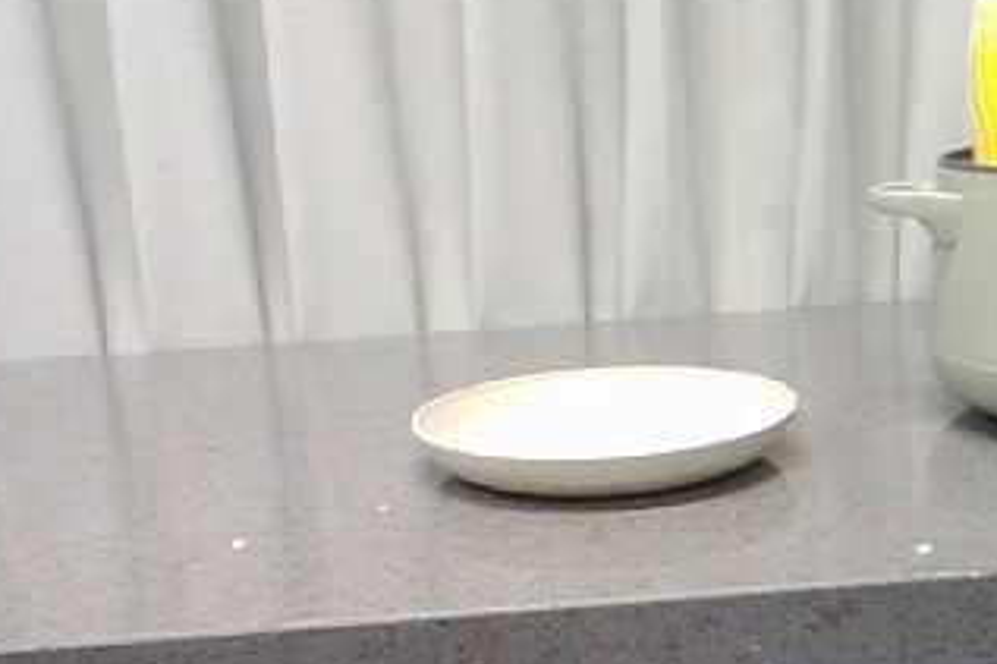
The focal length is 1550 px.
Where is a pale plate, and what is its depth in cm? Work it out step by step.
Position in the image: (586, 432)
Edge pixels: (416, 431), (778, 431)
Apparent size = 778 - 416 = 362 px
True size: about 18.8 cm
Depth = focal length * true size / apparent size = 1550 * 18.8 / 362 = 80.5 cm
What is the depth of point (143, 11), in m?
1.130
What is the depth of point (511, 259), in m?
1.202
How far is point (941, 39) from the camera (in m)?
1.166
